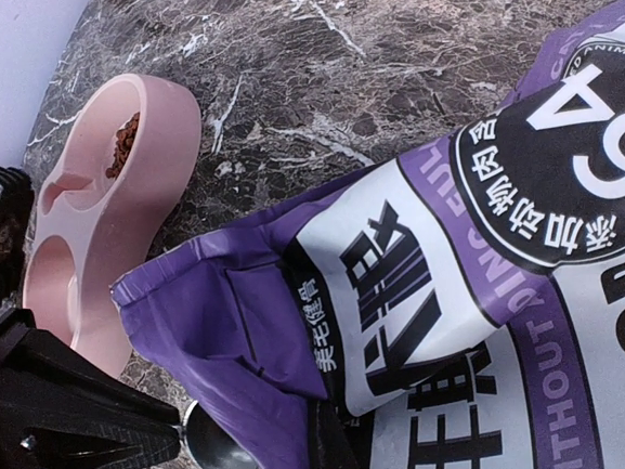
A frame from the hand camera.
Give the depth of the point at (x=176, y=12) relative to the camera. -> 358 mm.
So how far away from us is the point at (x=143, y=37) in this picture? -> 377 mm.
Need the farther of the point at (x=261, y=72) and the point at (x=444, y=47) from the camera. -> The point at (x=261, y=72).
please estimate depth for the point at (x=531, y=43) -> 188 mm.
